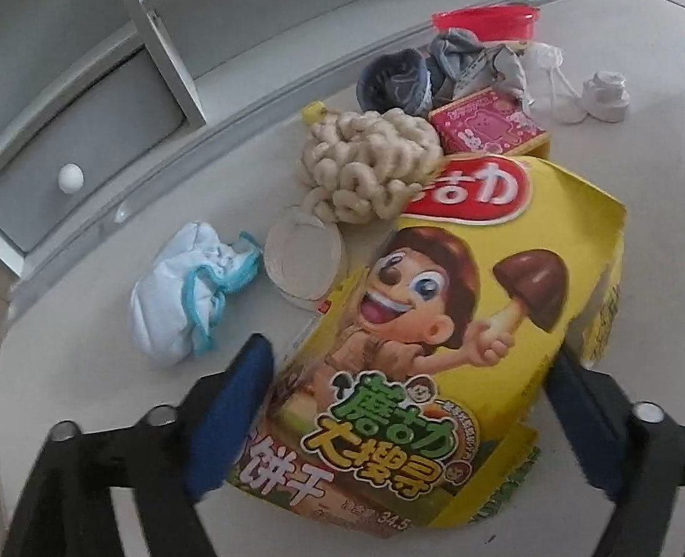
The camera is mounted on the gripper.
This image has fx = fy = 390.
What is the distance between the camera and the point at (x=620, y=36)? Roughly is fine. 8 in.
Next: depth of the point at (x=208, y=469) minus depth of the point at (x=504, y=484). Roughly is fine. -1 in.
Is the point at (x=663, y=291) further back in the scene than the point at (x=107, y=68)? No.
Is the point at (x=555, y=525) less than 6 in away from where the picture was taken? Yes.
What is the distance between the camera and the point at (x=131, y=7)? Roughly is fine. 8 in.
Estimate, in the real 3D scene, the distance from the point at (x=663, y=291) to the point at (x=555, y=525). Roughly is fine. 4 in.
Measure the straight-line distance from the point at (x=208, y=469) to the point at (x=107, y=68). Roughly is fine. 12 in.
